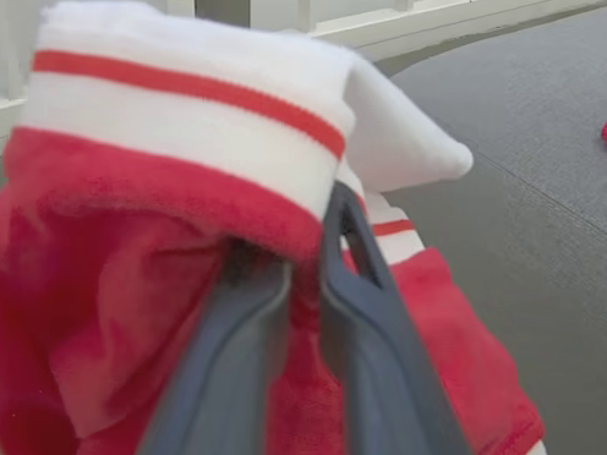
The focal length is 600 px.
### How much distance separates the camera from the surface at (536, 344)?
48.9 centimeters

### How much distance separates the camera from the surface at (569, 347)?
46.4 centimeters

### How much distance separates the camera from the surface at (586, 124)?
50.5 centimeters

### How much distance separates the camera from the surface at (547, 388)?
49.3 centimeters

